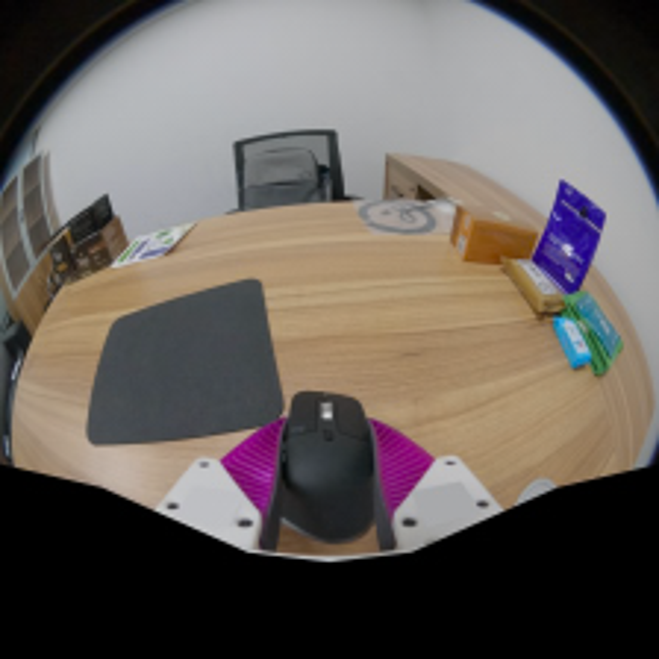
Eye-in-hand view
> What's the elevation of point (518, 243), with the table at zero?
~4.7 cm
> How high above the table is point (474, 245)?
~3.1 cm
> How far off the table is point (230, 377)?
~0.0 cm
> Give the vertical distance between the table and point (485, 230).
~6.0 cm
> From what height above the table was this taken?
~20.5 cm
